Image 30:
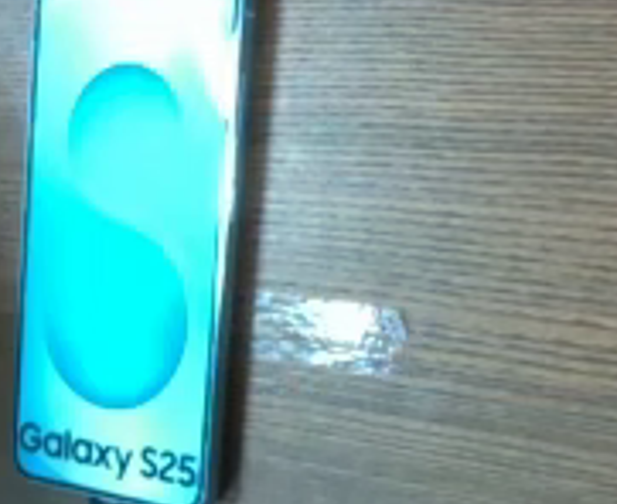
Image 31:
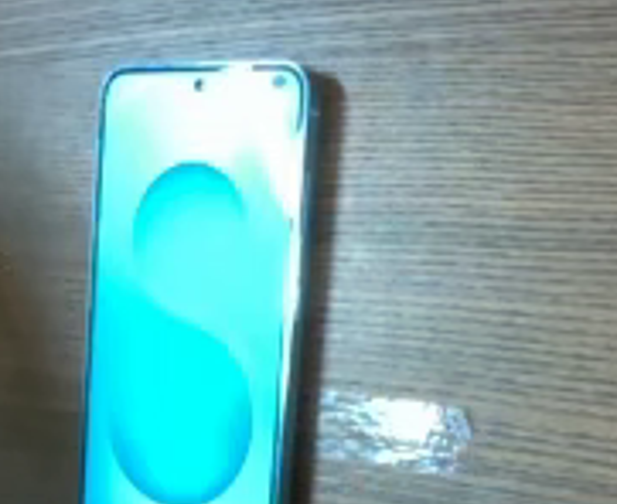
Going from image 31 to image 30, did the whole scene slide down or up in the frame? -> up
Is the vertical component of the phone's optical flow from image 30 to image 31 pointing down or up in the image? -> down
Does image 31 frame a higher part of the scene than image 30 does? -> yes
